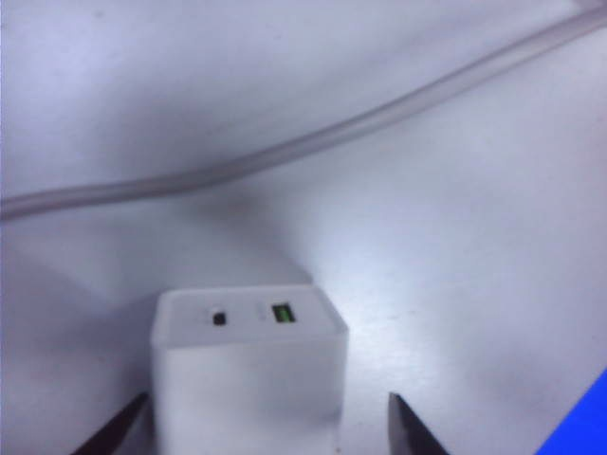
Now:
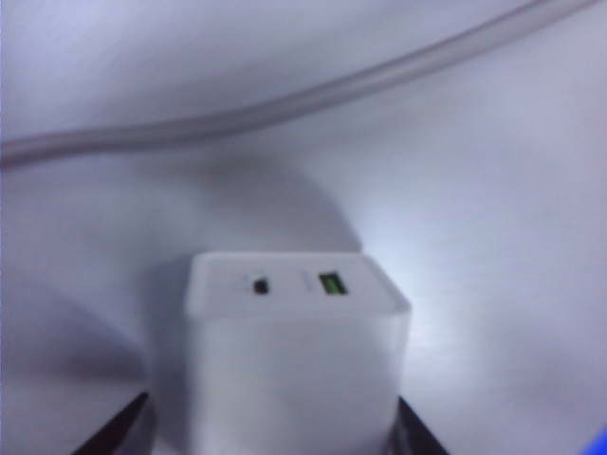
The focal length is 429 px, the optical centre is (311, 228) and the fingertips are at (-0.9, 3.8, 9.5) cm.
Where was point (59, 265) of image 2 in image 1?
[45, 305]
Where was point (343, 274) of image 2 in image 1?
[294, 304]
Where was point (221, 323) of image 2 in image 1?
[183, 352]
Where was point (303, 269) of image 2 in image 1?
[258, 301]
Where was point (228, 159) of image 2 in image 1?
[199, 208]
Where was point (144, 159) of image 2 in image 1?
[125, 210]
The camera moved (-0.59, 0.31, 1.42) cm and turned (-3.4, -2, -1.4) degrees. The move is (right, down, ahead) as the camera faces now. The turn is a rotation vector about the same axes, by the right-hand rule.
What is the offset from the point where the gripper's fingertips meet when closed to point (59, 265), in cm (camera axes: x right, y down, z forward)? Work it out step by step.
In image 1: (45, 305)
Lens distortion: small
With the camera's turn undone = (45, 305) rotated by (3.4, 2, 1.4) degrees = (66, 272)
Disparity in x = 66 - 59 = 7 px, too small to triangulate
Depth ≈ 10.0 cm
Right of the camera = (x - centre x) * depth / focal length = (59 - 311) * 10.0 / 429 = -5.9 cm
Down from the camera = (y - centre y) * depth / focal length = (265 - 228) * 10.0 / 429 = 0.9 cm
Offset = (right, down, depth) - fingertips = (-5.9, 0.9, 10.0) - (-0.9, 3.8, 9.5) = (-5.0, -2.9, 0.5) cm
Between the fingers? no
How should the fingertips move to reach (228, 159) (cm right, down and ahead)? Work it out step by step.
In image 1: (199, 208)
Lens distortion: small
With the camera's turn undone = (199, 208) rotated by (3.4, 2, 1.4) degrees = (215, 180)
Disparity in y = 180 - 159 = 21 px
Pixels from centre = 180 - 228 = -48 px
Depth = (focal length * move down - pixels from centre * move ahead) / disparity = (429 * 0.31 - (-48) * 1.42) / 21 = (132.99 - (-68.16)) / 21 = 201.15 / 21 = 9.6 cm
Right of the camera = (x - centre x) * depth / focal length = (228 - 311) * 9.6 / 429 = -1.9 cm
Down from the camera = (y - centre y) * depth / focal length = (159 - 228) * 9.6 / 429 = -1.5 cm
Offset = (right, down, depth) - fingertips = (-1.9, -1.5, 9.6) - (-0.9, 3.8, 9.5) = (-1.0, -5.3, 0.1) cm
Between the fingers? no
